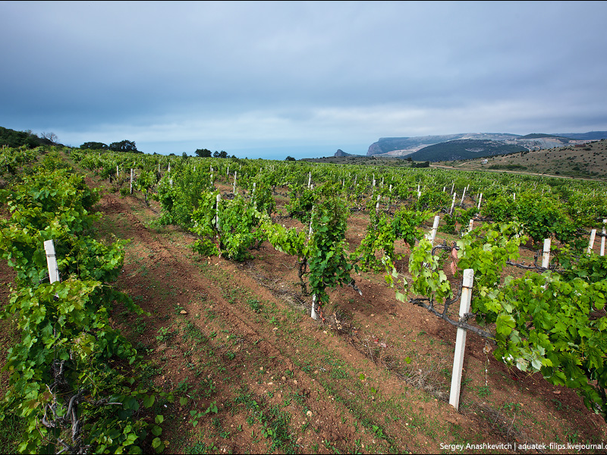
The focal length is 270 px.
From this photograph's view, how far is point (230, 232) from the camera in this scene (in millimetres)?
7751

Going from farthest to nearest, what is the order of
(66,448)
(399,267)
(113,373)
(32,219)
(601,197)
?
1. (601,197)
2. (399,267)
3. (32,219)
4. (113,373)
5. (66,448)

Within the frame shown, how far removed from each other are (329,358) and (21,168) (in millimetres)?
30785

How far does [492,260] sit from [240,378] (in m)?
3.86

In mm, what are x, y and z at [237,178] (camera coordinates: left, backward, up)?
(5942, -24716, 4417)

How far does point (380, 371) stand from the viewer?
4.14 meters

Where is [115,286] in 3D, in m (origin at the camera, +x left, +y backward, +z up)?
(4.07, -5.92, -1.28)

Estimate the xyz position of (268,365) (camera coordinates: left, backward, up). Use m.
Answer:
(0.52, -4.14, -2.09)

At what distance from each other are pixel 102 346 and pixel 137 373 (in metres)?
0.89

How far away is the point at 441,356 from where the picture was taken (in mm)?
4570

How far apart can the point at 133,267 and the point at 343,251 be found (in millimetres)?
5305

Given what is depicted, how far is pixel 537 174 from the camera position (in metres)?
53.7

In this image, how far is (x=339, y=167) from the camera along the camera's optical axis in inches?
1476

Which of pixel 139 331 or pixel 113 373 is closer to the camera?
pixel 113 373

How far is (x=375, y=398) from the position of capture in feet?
12.1

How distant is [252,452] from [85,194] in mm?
8077

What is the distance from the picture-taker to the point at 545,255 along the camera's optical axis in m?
5.98

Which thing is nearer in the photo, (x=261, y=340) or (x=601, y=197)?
(x=261, y=340)

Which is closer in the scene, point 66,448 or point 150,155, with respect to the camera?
point 66,448

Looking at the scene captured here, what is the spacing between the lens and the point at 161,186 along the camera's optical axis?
10.3m

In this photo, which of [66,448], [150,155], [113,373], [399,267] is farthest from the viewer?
[150,155]

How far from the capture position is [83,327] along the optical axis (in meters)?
3.02

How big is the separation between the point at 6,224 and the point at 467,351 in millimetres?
7540
